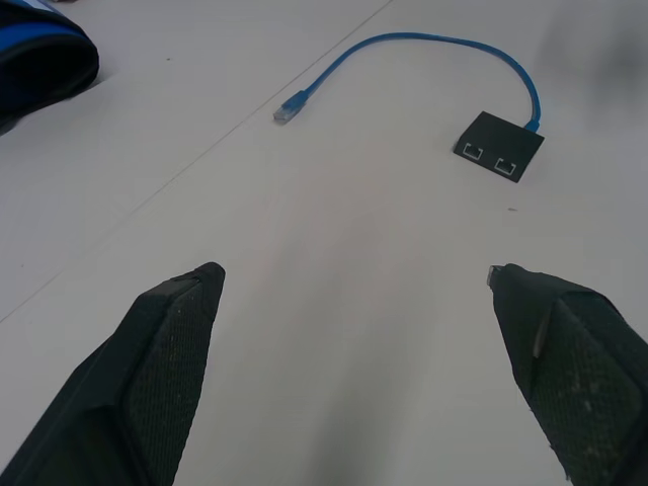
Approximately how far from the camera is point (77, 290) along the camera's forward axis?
23.5 centimetres

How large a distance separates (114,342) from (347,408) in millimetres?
145

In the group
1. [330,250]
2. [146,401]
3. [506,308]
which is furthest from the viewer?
[330,250]

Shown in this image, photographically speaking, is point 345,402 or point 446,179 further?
point 446,179

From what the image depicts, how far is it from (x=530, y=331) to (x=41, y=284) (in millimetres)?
263

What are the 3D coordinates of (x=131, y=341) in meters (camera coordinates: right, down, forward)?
(-0.032, 0.016, 0.065)

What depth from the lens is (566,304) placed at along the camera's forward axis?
0.233 feet

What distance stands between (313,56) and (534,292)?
0.359m

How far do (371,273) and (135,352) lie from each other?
0.187 m

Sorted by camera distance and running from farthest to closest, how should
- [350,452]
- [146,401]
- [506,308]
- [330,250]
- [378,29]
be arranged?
[378,29] → [330,250] → [350,452] → [506,308] → [146,401]

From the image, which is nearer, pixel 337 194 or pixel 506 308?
pixel 506 308

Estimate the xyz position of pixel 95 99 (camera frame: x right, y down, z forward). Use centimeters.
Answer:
(-20.1, -12.8, 34.7)

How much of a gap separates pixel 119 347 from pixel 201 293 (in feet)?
0.083

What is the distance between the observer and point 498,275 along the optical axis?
9.6cm

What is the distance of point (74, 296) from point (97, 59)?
230mm

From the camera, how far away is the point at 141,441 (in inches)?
2.40

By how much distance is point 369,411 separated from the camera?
0.188m

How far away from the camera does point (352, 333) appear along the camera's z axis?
0.213 meters

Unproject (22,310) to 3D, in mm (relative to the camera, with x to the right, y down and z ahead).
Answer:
(-174, 37, 227)

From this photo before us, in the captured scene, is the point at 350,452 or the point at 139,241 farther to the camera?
the point at 139,241

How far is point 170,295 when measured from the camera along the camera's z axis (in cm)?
7.6

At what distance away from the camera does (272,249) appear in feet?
0.827

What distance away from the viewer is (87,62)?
0.343 m
